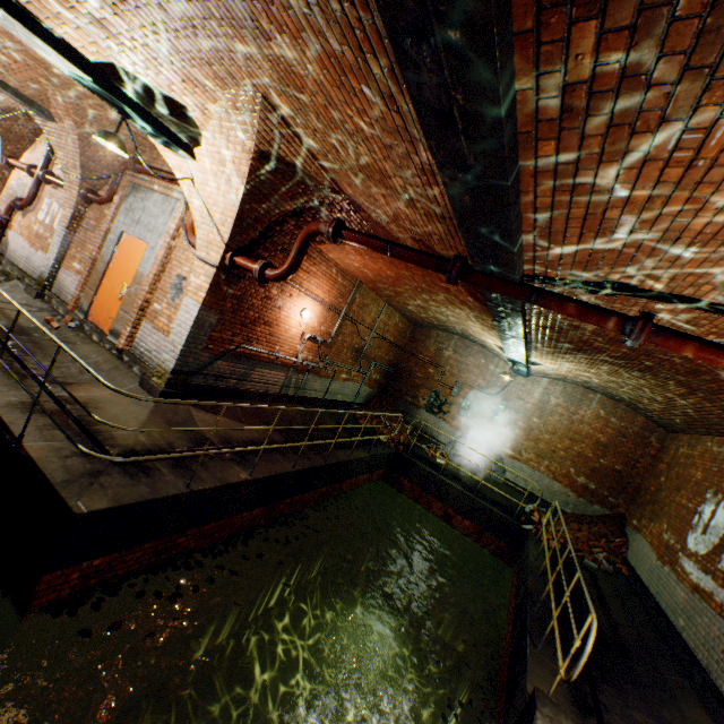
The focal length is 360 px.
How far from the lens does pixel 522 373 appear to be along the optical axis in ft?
41.5

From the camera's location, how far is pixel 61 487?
13.2ft

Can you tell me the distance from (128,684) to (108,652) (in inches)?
51.5

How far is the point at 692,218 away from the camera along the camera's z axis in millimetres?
2564

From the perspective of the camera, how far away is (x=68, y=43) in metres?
3.97

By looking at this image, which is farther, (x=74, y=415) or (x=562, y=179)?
(x=74, y=415)

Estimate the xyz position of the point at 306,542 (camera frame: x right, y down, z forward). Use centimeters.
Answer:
(-147, 475, 952)

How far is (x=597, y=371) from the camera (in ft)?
29.6

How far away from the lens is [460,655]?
10766 mm

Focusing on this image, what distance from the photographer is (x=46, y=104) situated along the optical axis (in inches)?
292

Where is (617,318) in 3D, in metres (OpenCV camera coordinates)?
(2.64, -0.45, 3.75)

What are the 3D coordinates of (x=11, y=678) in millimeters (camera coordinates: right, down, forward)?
(-3880, 3504, 4012)

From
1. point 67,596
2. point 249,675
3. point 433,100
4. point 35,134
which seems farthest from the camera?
point 35,134

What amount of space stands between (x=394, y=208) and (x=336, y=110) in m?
1.77

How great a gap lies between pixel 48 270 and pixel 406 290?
903 centimetres

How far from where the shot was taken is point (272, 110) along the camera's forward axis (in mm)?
3959

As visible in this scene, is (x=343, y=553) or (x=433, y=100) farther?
(x=343, y=553)

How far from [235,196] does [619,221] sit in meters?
4.98

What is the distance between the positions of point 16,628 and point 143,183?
25.5ft

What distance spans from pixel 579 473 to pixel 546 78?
13.3 m

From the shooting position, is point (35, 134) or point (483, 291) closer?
point (483, 291)

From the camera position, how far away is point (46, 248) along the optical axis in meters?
9.43

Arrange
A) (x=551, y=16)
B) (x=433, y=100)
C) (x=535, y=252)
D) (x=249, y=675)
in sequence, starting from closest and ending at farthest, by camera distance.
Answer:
(x=551, y=16) → (x=433, y=100) → (x=535, y=252) → (x=249, y=675)
